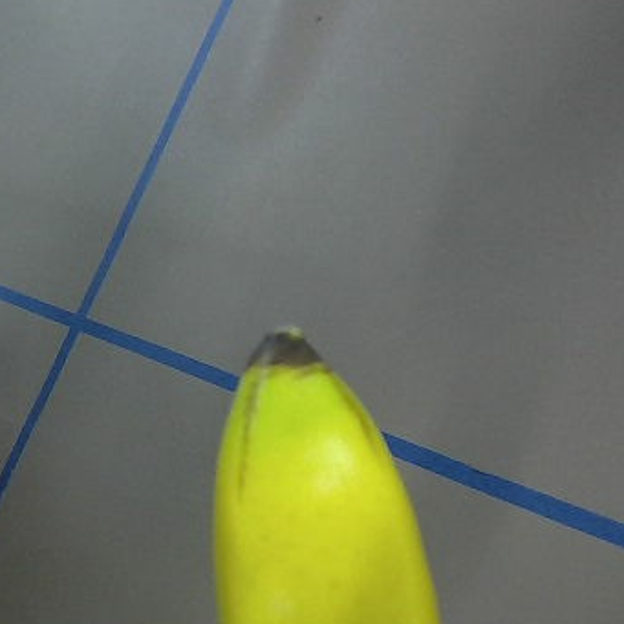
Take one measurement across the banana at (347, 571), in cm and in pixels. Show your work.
Real size ~ 3.4 cm
Opposite edges: (218, 588), (425, 561)
Size in pixels = sqrt((425 - 218)**2 + (588 - 561)**2) = 209 px
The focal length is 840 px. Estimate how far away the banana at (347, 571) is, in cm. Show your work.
Depth = focal length * real size / size in pixels = 840 * 3.4 / 209 = 13.7 cm
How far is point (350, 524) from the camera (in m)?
0.13
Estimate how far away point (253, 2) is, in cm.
60.4
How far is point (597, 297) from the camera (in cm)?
41.6
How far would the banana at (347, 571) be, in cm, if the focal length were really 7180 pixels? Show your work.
Depth = focal length * real size / size in pixels = 7180 * 3.4 / 209 = 116.8 cm
